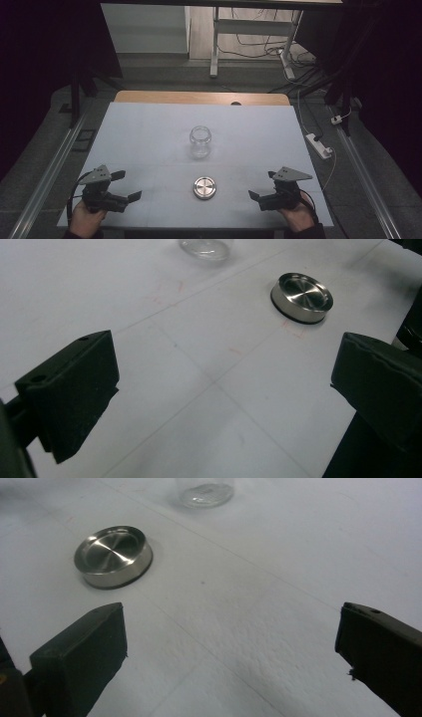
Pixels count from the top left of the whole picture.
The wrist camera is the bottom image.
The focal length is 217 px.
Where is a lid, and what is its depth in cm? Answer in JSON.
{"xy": [113, 556], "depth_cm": 20.9}
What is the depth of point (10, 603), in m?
0.206
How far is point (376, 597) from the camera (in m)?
0.178
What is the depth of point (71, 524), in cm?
27.7
